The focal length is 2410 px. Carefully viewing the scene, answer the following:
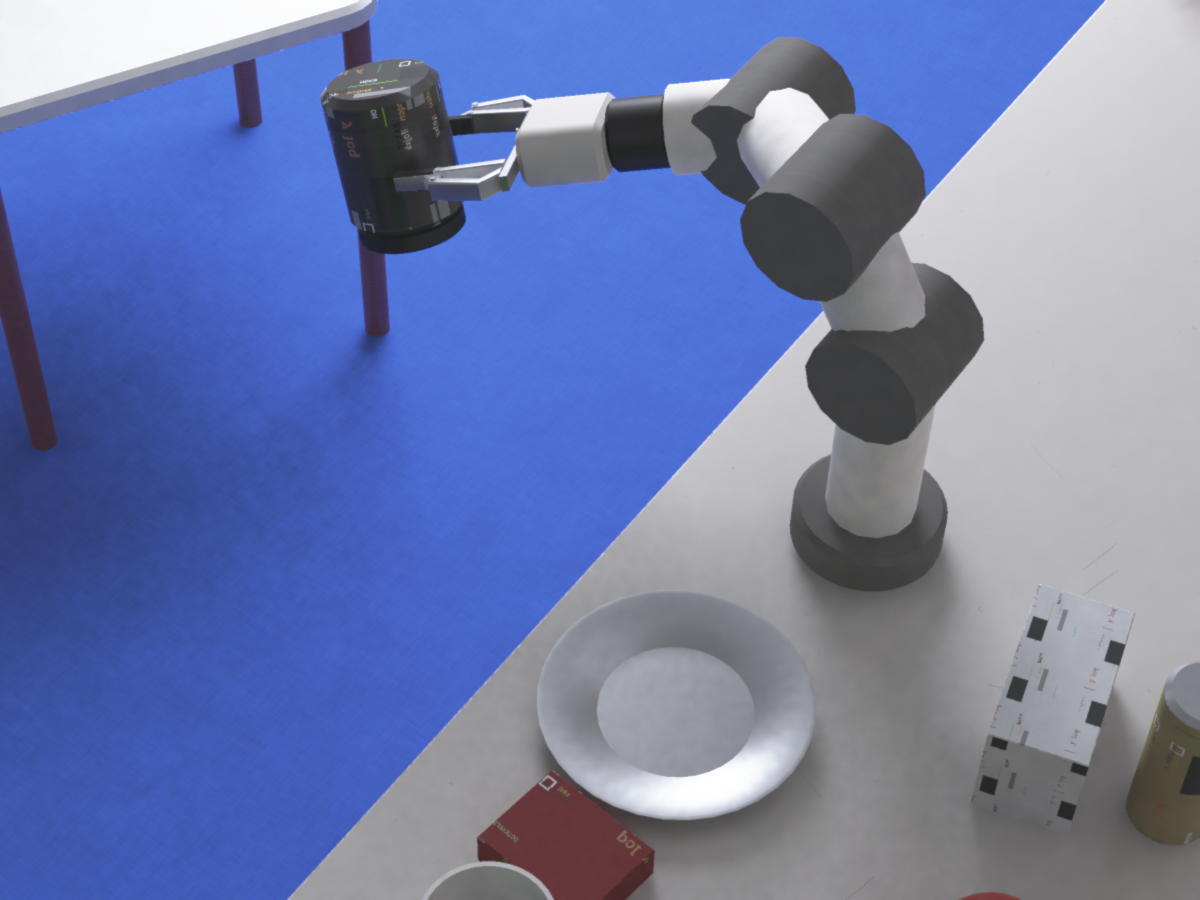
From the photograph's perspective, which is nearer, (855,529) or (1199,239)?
(855,529)

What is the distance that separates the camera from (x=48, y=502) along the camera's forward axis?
2.481m

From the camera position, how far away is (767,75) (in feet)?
5.363

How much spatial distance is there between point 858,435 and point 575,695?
25.2 cm

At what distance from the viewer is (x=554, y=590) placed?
241.9cm

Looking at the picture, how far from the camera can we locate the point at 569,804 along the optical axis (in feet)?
4.965

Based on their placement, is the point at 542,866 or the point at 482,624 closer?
the point at 542,866

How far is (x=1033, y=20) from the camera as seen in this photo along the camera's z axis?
3.025 meters

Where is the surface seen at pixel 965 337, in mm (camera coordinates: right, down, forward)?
(234, -72, 1542)

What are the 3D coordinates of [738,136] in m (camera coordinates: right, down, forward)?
(0.093, -0.211, 1.627)

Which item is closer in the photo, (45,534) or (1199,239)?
(1199,239)

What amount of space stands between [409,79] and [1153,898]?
0.744 m

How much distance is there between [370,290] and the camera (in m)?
2.590

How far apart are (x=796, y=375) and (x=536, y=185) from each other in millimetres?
256

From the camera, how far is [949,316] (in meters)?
1.534

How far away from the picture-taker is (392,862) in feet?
4.973

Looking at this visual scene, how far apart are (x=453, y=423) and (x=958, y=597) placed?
3.266ft

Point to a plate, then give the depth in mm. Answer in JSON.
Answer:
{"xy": [676, 704], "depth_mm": 1594}
